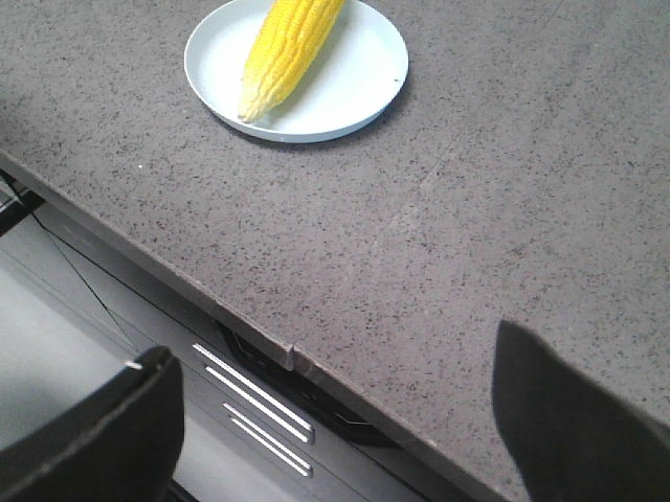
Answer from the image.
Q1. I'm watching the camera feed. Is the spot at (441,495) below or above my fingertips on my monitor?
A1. Below.

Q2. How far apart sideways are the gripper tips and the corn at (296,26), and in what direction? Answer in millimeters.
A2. 32 mm to the left.

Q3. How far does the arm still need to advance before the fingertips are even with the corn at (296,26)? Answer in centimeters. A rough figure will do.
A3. ~33 cm.

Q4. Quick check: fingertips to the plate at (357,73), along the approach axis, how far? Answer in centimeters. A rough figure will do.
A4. ~37 cm.

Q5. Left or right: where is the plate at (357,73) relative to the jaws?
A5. Right.

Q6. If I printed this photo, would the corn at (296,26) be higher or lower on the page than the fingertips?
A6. Higher.

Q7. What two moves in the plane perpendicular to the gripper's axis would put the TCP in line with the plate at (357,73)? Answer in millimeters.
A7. 16 mm to the right, then 48 mm up.

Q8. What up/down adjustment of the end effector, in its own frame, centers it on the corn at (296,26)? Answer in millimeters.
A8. 84 mm up.

